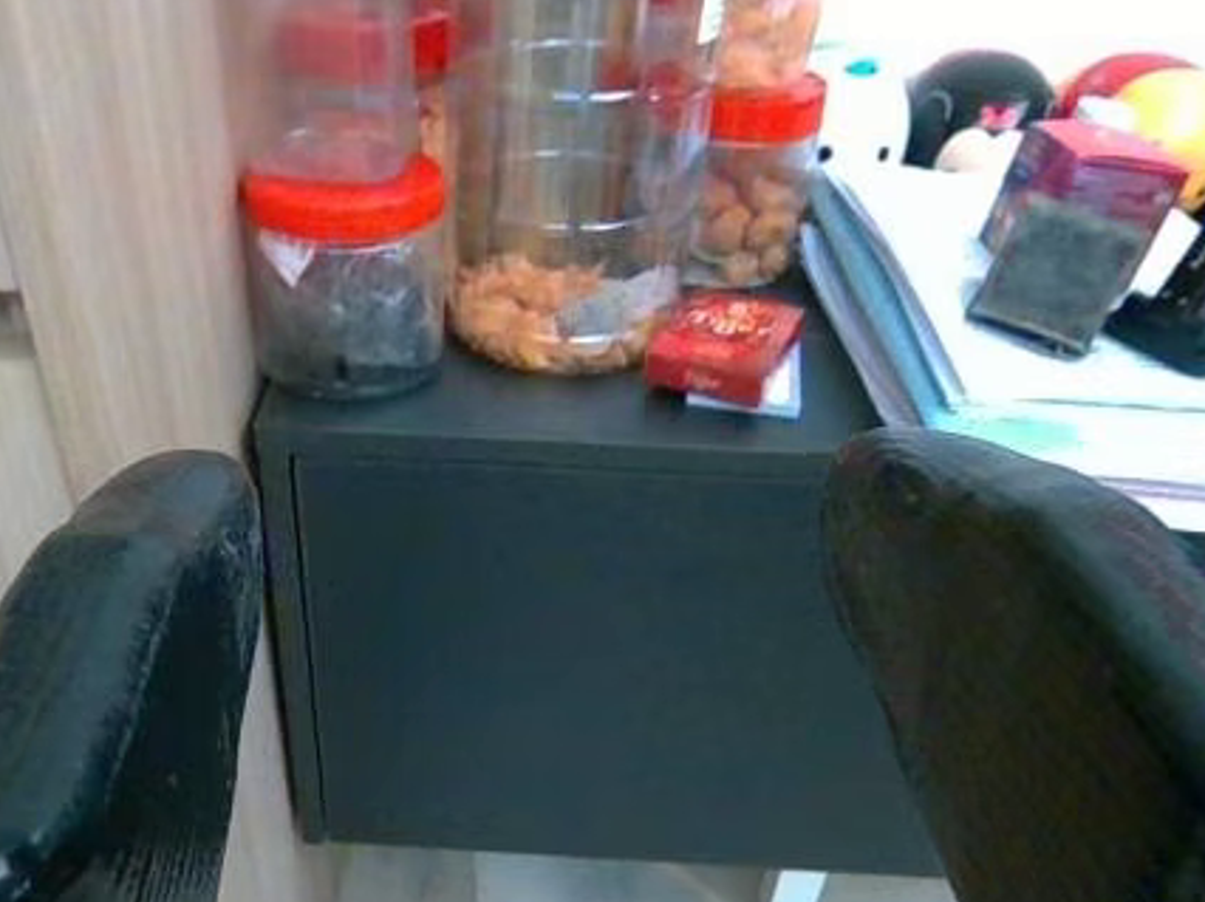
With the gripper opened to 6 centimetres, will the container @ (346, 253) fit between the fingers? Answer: no
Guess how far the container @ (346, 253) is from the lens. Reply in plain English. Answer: The camera sees the container @ (346, 253) at a depth of 54.2 centimetres.
